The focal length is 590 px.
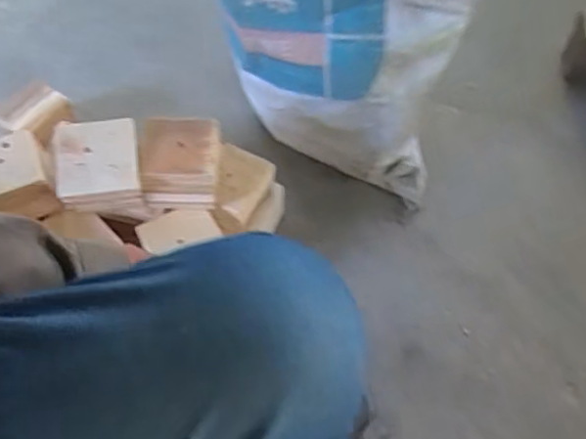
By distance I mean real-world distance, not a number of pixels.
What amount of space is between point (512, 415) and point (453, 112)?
1.958 ft

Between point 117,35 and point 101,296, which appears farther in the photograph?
point 117,35

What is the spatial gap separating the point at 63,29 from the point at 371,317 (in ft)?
2.803

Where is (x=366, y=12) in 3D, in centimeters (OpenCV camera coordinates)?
(10.0, -28.2, 80.4)

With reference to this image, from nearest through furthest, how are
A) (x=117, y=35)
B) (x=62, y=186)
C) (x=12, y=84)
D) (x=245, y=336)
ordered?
(x=245, y=336), (x=62, y=186), (x=12, y=84), (x=117, y=35)

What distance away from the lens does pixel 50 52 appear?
1.177 meters

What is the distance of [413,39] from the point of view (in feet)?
2.636

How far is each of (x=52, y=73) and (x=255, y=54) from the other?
0.531m

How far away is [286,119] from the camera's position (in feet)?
3.070

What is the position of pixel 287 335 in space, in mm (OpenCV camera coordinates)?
(-3, 60, 305)

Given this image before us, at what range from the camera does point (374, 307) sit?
33.35 inches

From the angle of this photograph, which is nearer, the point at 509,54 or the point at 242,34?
the point at 242,34

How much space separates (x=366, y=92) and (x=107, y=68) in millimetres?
580

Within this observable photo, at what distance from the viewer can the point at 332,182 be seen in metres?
0.977

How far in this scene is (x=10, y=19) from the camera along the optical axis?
1194mm

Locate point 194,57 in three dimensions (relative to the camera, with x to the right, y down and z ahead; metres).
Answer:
(-0.183, -0.301, 1.093)

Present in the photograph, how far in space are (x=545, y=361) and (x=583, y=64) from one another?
0.656 meters

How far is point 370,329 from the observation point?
2.719ft

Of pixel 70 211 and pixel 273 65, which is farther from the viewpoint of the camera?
pixel 273 65

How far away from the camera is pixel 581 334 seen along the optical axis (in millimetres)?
897

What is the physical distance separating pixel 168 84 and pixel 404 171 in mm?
482

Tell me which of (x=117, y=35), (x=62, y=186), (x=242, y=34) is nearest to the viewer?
(x=62, y=186)

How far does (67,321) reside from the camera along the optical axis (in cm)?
31.4
